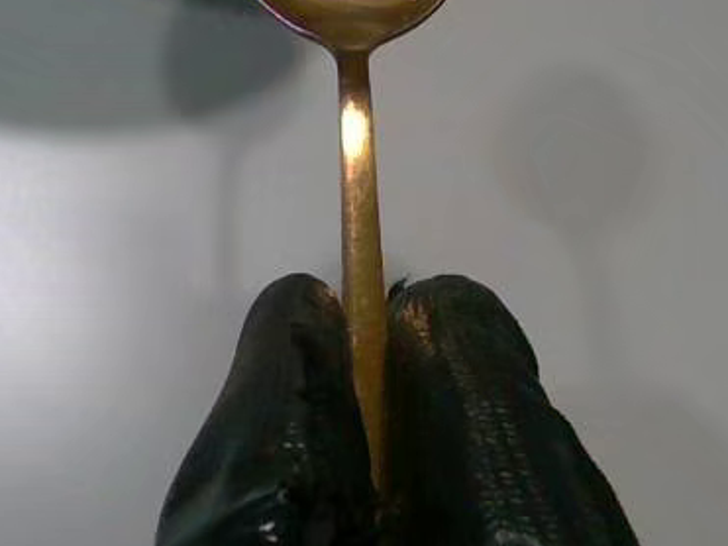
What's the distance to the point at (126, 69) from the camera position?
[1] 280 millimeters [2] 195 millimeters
[2] 195 millimeters
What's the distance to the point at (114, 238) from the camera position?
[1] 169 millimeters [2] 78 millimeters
[1] 169 millimeters
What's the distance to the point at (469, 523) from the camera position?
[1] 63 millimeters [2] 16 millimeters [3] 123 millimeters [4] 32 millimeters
[1] 63 millimeters
